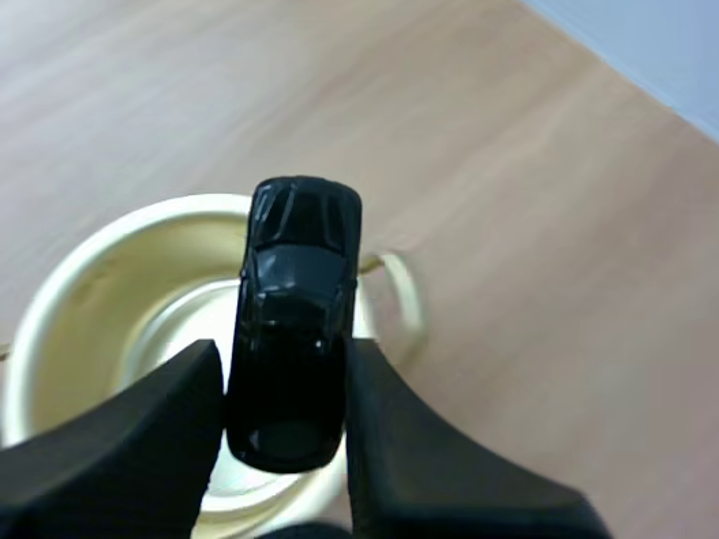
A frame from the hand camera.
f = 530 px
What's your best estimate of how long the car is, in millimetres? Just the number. 65
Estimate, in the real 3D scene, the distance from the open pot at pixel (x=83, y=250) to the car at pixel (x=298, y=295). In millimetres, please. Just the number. 189
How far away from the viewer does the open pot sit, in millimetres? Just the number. 258
